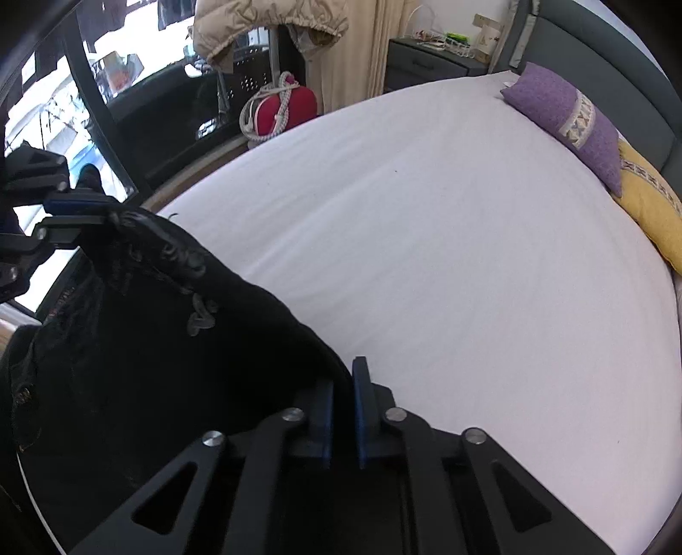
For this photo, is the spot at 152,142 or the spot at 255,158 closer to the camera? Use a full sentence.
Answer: From the camera's viewpoint, the closer of the spot at 152,142 and the spot at 255,158 is the spot at 255,158.
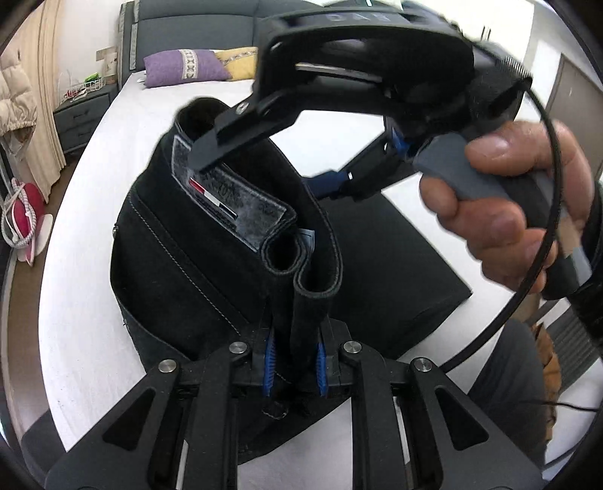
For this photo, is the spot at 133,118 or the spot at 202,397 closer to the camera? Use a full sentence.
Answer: From the camera's viewpoint, the closer of the spot at 133,118 and the spot at 202,397 is the spot at 202,397.
